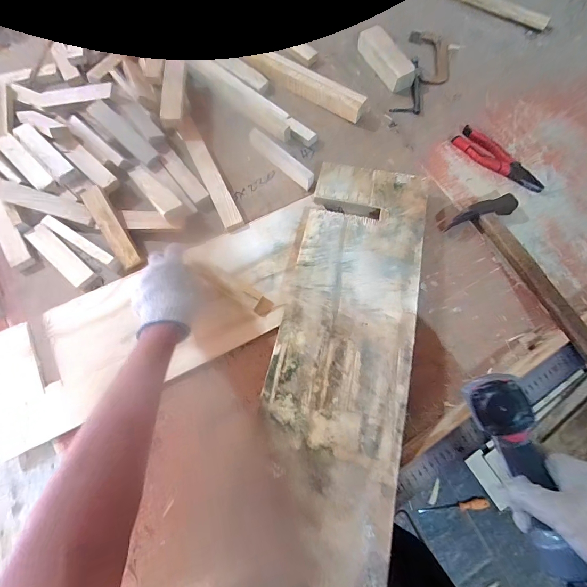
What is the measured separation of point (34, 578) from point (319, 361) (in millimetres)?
344

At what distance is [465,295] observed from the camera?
55.4 cm

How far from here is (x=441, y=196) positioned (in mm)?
615

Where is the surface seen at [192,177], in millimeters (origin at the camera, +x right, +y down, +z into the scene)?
(-194, -223, 607)

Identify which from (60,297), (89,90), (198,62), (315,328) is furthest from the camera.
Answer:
(198,62)

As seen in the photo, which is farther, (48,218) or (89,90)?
(89,90)

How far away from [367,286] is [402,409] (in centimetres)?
18.9

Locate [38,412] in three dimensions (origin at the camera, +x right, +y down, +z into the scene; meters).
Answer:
(-0.391, 0.182, 0.482)

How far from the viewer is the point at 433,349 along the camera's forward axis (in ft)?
1.726

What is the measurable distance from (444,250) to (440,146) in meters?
0.245

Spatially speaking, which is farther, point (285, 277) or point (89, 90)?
point (89, 90)

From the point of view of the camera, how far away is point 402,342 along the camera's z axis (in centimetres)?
46.8

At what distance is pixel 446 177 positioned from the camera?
2.090 feet

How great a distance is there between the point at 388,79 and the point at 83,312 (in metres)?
0.775

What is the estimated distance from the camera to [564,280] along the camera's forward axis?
567mm

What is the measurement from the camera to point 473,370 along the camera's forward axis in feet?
1.680

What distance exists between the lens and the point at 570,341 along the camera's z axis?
469mm

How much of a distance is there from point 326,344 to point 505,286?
1.157 ft

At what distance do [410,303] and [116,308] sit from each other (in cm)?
48.6

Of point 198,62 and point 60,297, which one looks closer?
point 60,297

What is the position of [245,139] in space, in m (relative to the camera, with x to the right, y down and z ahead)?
(-0.099, -0.318, 0.650)

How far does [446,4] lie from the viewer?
770 mm

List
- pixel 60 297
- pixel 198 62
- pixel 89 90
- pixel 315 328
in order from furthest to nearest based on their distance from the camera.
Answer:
pixel 198 62 > pixel 89 90 > pixel 60 297 > pixel 315 328
